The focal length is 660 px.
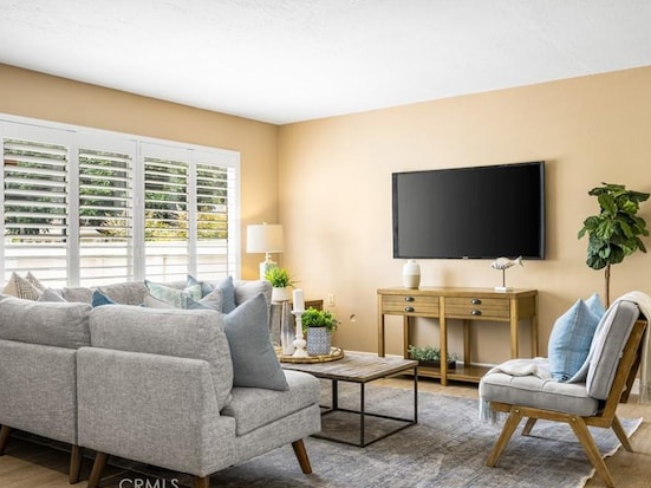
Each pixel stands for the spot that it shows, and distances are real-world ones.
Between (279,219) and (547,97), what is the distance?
3154 millimetres

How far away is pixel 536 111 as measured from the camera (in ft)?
18.3

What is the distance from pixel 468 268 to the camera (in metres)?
5.94

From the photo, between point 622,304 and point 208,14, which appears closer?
point 622,304

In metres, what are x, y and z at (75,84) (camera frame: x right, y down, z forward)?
(-2.03, -1.29, 5.35)

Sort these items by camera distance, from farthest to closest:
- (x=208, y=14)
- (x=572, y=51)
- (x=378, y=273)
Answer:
(x=378, y=273) > (x=572, y=51) > (x=208, y=14)

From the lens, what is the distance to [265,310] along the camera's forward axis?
303cm

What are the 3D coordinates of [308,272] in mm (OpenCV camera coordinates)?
(-177, 303, 7040)

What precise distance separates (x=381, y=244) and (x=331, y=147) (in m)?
1.18

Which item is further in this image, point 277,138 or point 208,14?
point 277,138

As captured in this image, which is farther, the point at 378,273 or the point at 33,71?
the point at 378,273

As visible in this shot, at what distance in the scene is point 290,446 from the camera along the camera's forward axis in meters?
3.76

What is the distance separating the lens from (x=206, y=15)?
3.89 metres

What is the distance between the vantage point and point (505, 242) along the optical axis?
5663 mm

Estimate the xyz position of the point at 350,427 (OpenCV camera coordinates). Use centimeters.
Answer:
(16, 116, 418)

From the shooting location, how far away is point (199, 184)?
6.40 metres

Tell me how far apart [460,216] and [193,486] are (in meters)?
3.61

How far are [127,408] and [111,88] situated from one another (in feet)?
11.4

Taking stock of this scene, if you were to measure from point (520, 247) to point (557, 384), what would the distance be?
2.45 m

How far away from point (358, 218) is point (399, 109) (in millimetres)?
1156

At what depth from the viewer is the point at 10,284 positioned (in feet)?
14.3

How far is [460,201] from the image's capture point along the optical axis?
5.91 meters

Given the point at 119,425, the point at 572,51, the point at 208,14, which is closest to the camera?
the point at 119,425
